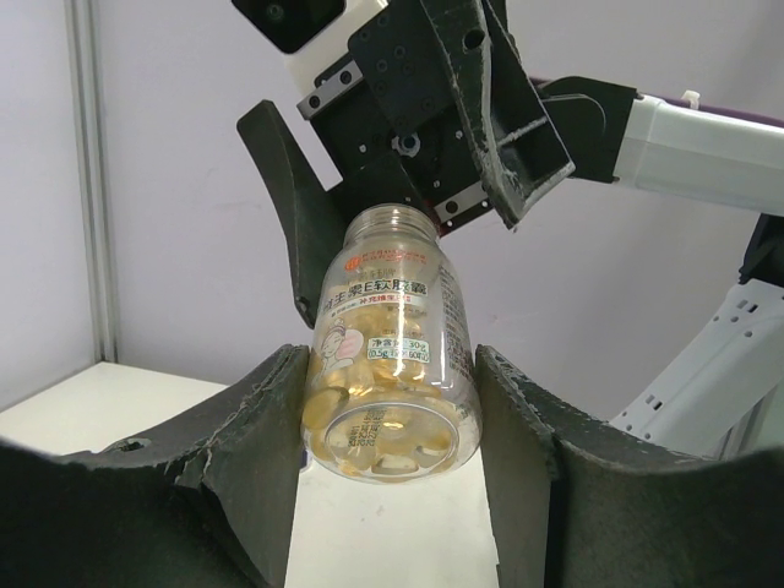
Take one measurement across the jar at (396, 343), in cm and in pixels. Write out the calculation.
Real size ≈ 4.5 cm
Endpoints: (314, 343), (469, 343)
Size in pixels = 469 - 314 = 155 px
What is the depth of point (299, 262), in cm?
18.1
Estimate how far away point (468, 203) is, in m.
0.23
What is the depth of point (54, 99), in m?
0.69
